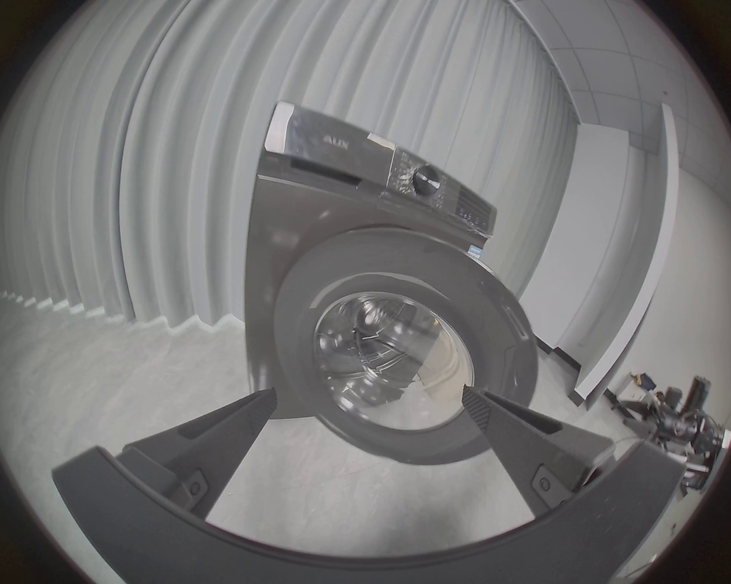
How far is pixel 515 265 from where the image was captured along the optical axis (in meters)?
1.693

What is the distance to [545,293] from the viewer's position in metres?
1.821

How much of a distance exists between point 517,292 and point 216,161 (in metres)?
2.843

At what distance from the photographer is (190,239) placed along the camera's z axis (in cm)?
64.4

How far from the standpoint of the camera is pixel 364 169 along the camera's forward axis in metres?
0.303

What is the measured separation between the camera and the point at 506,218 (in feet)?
4.273

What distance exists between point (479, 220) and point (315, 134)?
1.419ft

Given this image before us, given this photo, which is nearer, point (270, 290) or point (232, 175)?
point (270, 290)

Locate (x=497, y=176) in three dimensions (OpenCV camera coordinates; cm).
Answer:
(90.1, -78.3, 106.8)

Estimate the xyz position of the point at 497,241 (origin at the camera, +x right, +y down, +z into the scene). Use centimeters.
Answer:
(107.6, -40.7, 138.4)

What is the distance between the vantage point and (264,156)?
24.7 centimetres

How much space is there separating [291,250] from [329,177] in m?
0.143

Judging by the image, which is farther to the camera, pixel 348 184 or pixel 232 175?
pixel 232 175

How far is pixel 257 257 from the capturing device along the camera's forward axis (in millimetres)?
322

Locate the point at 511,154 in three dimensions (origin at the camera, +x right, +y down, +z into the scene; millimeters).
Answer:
(1050, -977, 1019)

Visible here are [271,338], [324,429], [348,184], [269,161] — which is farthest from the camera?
[324,429]

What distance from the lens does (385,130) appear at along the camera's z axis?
711 mm

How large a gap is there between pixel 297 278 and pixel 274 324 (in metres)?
0.129

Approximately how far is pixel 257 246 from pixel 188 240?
2.167ft

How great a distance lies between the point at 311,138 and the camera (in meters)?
0.253

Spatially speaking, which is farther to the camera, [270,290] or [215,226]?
[215,226]

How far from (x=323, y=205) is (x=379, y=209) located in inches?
4.13

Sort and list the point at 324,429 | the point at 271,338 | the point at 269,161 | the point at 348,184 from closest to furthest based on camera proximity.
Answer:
the point at 269,161 → the point at 348,184 → the point at 271,338 → the point at 324,429
